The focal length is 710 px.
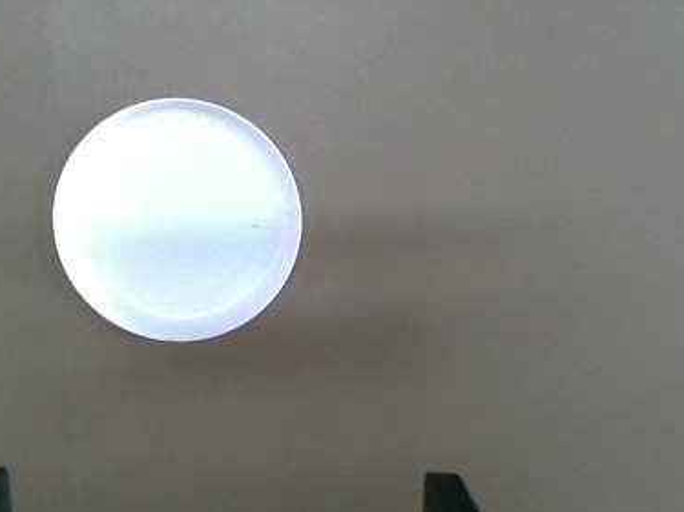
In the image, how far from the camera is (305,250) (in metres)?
0.554

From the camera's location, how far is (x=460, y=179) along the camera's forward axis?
0.559 m

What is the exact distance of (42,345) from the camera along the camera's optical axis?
540 millimetres

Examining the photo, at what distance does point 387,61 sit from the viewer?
532mm

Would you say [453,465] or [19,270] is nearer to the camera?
[19,270]

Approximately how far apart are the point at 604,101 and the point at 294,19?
0.813ft

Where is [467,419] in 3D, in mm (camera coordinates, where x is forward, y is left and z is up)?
(604, -103, -136)

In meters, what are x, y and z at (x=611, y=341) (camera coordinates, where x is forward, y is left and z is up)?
(0.607, -0.220, -0.070)

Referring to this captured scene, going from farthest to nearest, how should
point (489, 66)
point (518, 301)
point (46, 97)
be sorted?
1. point (518, 301)
2. point (489, 66)
3. point (46, 97)

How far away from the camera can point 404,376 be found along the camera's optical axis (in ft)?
1.927

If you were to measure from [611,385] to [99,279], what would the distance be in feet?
1.405

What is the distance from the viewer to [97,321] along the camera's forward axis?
542 millimetres

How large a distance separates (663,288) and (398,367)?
22.5cm

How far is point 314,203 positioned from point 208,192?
82 millimetres

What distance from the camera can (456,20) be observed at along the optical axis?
20.97 inches

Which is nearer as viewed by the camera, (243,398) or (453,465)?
(243,398)

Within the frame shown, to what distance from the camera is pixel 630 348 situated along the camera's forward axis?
611 millimetres

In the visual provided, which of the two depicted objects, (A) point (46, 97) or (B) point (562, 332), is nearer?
(A) point (46, 97)

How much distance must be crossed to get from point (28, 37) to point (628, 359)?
0.540 metres

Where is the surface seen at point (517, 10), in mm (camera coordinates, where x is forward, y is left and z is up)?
(538, -130, 185)

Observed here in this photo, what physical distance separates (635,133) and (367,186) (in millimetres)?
214

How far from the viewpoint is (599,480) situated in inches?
24.91

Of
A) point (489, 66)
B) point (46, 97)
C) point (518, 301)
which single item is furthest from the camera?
point (518, 301)
